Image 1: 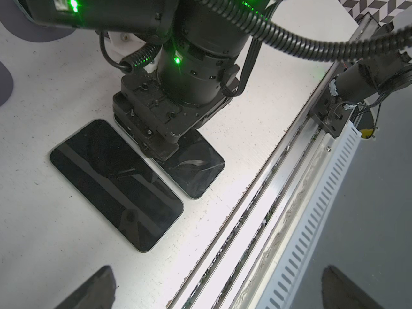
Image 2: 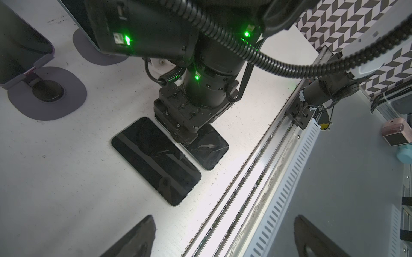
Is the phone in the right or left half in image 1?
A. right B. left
B
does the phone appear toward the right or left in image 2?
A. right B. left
B
